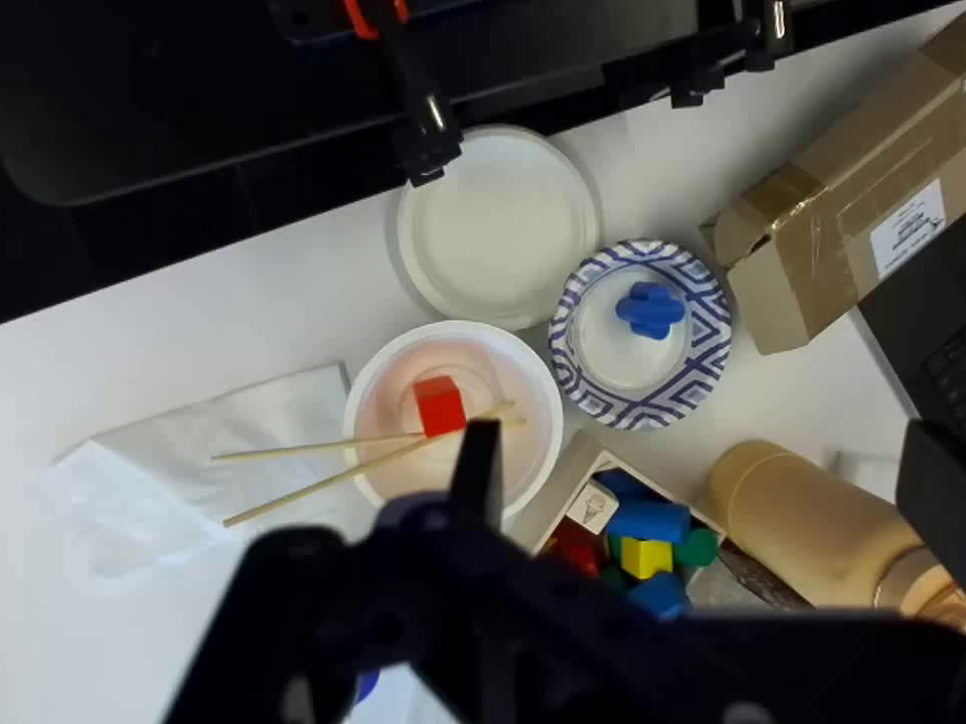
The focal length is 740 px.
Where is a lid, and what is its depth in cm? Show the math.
Position in the image: (498, 224)
Edge pixels: (426, 300), (573, 166)
Size in pixels = √((573 - 426)² + (300 - 166)²) = 199 px
True size ≈ 15.0 cm
Depth = focal length · true size / size in pixels = 740 · 15.0 / 199 = 55.8 cm
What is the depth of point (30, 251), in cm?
54.7
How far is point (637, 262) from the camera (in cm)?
58.1
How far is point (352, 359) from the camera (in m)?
0.556
